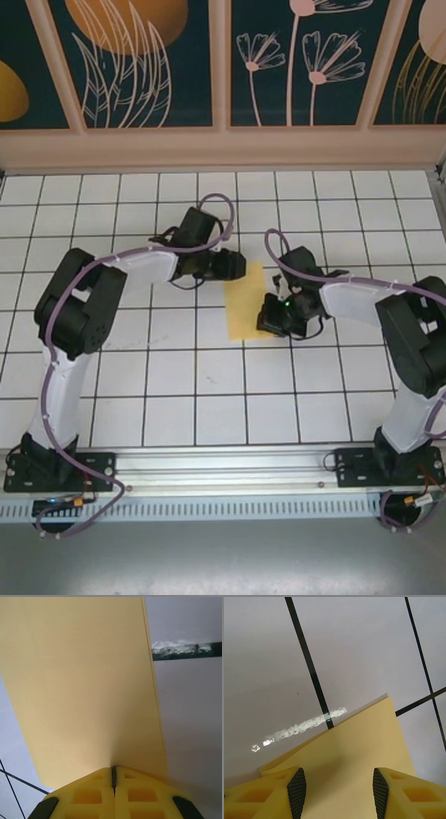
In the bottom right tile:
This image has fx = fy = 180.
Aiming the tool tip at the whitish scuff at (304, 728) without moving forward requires 1.8 centimeters left and 1.9 centimeters up.
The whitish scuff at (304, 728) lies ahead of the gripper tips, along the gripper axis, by 1.4 centimeters.
